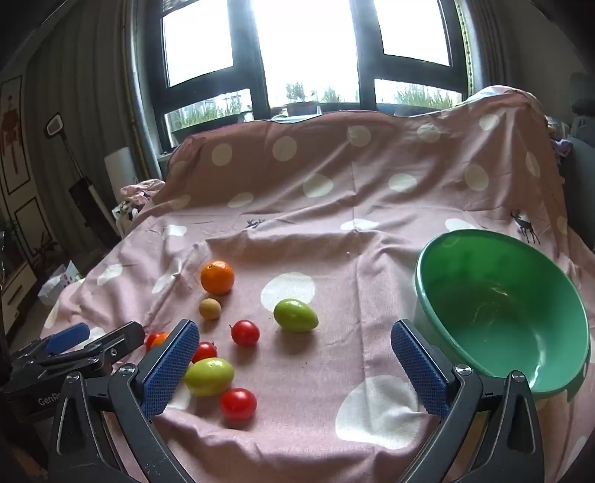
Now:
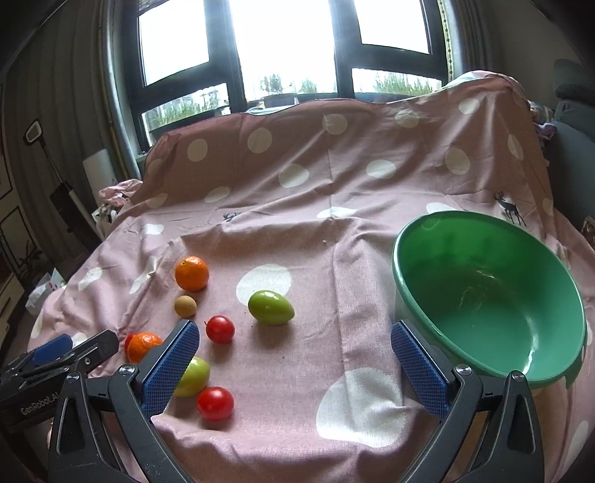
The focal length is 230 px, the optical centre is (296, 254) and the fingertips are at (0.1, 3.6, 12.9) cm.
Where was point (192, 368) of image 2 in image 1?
[216, 369]
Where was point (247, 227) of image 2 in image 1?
[272, 235]
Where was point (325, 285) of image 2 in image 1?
[348, 296]
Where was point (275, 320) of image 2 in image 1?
[300, 328]
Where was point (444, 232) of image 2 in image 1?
[463, 249]
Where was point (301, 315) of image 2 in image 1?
[324, 323]
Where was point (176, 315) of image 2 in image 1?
[200, 317]
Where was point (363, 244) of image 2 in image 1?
[386, 258]
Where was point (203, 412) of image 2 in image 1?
[226, 412]
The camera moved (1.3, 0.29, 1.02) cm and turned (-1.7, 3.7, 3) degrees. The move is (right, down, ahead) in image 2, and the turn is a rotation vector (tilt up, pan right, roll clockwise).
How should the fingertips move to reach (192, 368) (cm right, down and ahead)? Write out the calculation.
Same point in image 1: (216, 369)
Lens distortion: too large to triangulate
Estimated depth ~ 15.9 cm
Right of the camera ~ -8.6 cm
Down from the camera ~ 9.4 cm
From the fingertips = (right, down, depth) - fingertips = (-8.6, 9.4, 15.9) - (0.1, 3.6, 12.9) = (-8.7, 5.8, 3.0) cm
Is that point where the fingertips would close? no
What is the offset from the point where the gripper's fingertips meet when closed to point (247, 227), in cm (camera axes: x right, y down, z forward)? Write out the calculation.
Same point in image 1: (272, 235)
Lens distortion: small
Corrected for the turn = (272, 235) rotated by (1.7, -3.7, -3) degrees = (256, 230)
Shift in x = 256 - 247 = 9 px, too small to triangulate
Estimated depth ~ 33.0 cm
Right of the camera ~ -7.2 cm
Down from the camera ~ -4.0 cm
From the fingertips = (right, down, depth) - fingertips = (-7.2, -4.0, 33.0) - (0.1, 3.6, 12.9) = (-7.3, -7.6, 20.1) cm
Is that point where the fingertips would close? no
